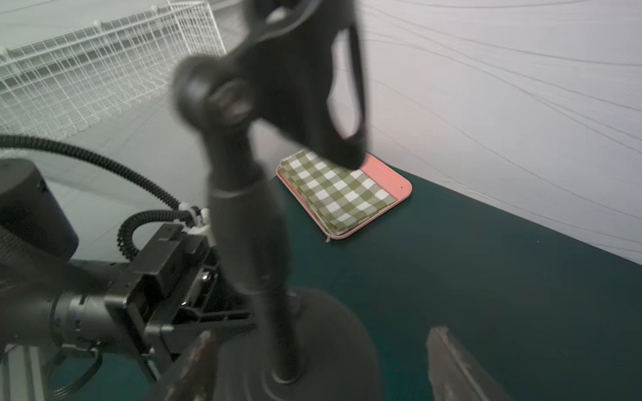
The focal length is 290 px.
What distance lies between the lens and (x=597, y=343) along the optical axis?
0.401m

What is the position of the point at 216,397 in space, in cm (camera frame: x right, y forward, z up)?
(-6.1, 17.3, -10.6)

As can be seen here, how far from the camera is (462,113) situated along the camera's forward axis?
53.5 cm

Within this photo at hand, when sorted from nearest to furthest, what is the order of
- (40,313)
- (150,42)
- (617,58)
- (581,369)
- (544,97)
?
(40,313) < (617,58) < (581,369) < (544,97) < (150,42)

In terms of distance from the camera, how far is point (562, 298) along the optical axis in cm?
44.7

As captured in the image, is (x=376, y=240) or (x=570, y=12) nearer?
(x=570, y=12)

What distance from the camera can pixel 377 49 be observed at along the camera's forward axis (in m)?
0.580

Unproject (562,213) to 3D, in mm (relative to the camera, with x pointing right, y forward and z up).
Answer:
(418, 511, -20)

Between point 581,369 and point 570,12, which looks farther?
point 581,369

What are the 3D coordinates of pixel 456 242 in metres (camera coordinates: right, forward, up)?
(0.251, 0.546, -0.071)

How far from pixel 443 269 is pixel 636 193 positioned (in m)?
0.283

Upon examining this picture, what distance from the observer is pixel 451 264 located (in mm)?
515

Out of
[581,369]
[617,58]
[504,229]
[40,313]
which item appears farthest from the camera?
[504,229]

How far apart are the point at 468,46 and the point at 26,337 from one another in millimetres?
601

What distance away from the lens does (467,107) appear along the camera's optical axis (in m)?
0.521

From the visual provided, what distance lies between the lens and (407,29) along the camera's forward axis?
51.5 centimetres

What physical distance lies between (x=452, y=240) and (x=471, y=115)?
21.7 cm

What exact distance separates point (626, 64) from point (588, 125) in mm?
85

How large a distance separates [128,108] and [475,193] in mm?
693

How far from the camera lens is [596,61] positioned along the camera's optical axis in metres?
0.370

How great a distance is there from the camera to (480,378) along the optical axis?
2.76 inches

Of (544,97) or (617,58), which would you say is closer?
(617,58)

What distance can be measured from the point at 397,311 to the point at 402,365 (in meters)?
0.074
